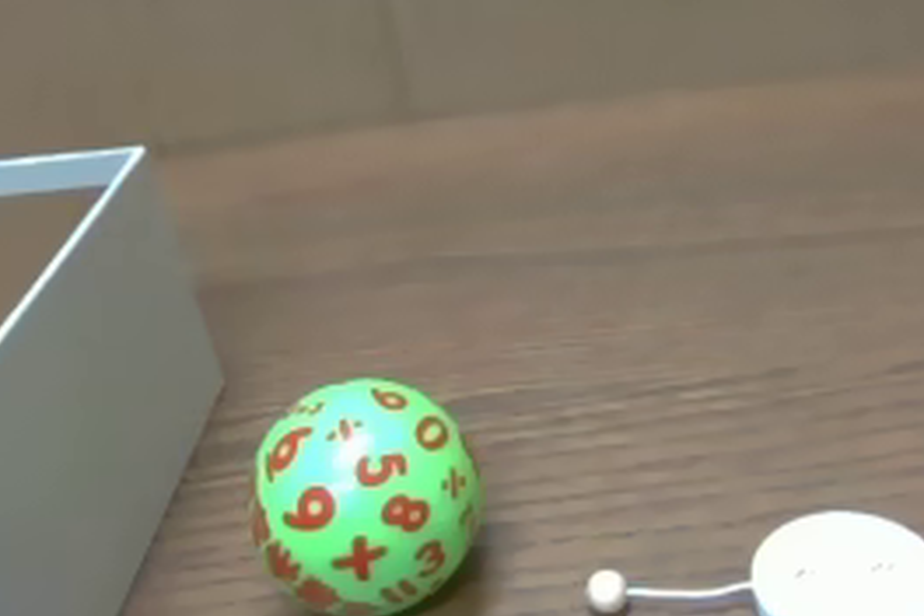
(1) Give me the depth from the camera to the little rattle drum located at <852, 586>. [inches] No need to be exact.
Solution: 12 inches from the camera.
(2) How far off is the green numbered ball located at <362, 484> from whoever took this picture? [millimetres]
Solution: It's roughly 296 millimetres from the lens.
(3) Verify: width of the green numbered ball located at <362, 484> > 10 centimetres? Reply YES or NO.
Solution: NO.
